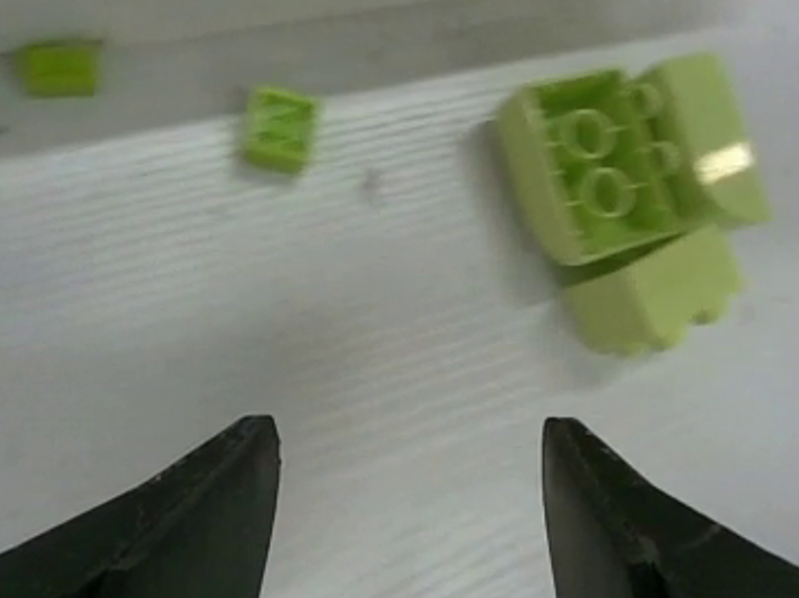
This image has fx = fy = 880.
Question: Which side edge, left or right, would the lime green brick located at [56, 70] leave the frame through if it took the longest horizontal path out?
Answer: Right

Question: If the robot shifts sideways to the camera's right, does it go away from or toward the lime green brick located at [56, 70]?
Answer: Away from

